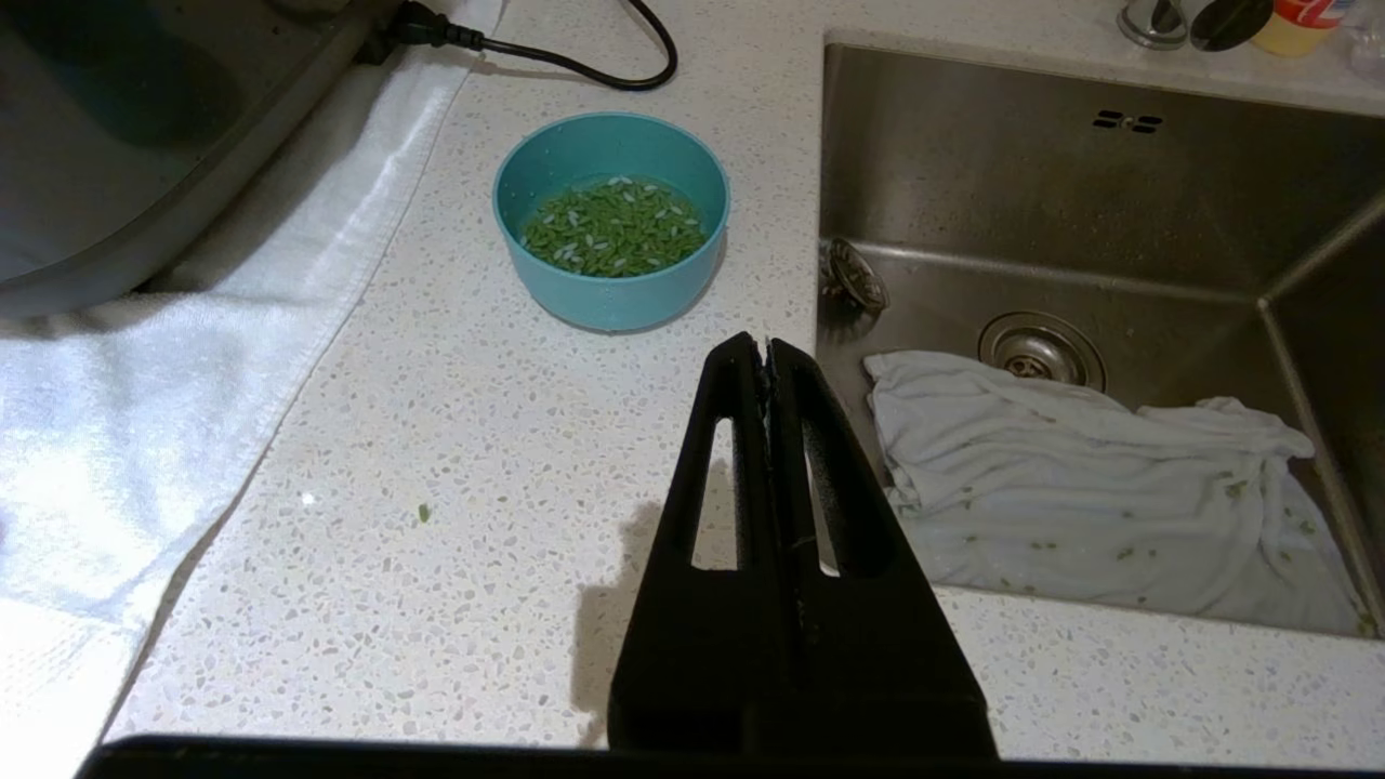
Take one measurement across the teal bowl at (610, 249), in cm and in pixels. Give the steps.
Real size ≈ 10.6 cm
Endpoints: (610, 113), (610, 331)
Size in pixels = 331 - 113 = 218 px
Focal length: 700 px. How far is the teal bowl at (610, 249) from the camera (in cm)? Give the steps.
Depth = focal length · real size / size in pixels = 700 · 10.6 / 218 = 34.0 cm
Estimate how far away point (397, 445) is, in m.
0.309
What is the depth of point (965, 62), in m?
0.467
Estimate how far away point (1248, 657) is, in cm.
27.6
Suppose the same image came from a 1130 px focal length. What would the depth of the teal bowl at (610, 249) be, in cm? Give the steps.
Depth = focal length · real size / size in pixels = 1130 · 10.6 / 218 = 54.9 cm
